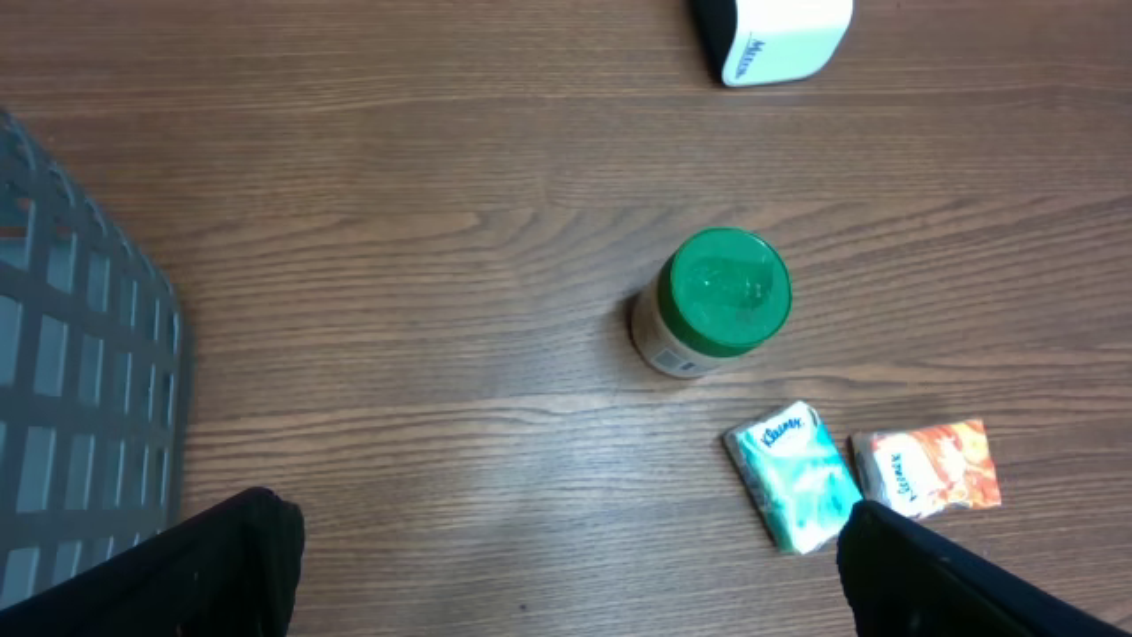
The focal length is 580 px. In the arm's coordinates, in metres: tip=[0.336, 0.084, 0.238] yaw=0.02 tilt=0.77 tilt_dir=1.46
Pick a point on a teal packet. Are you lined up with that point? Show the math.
Teal packet: at (796, 475)
Going straight down, the gripper lands at: (509, 507)
Error right in the image ≈ 0.160 m
Error up in the image ≈ 0.019 m
Image right, in the arm's axes = (cos(yaw), sin(yaw)) = (cos(0.02), sin(0.02)) = (1.000, 0.020)
Image up, in the arm's axes = (-sin(yaw), cos(yaw)) = (-0.020, 1.000)
Move = error right × image right + error up × image up = 0.160 × (1.000, 0.020) + 0.019 × (-0.020, 1.000) = (0.160, 0.022) m
Goal = tip + move = (0.336, 0.084) + (0.160, 0.022) = (0.496, 0.106) m
Length of the move = √(0.160² + 0.022²) = 0.162 m
Lined up (within 0.02 m)? 0.162 ≥ 0.02, so no
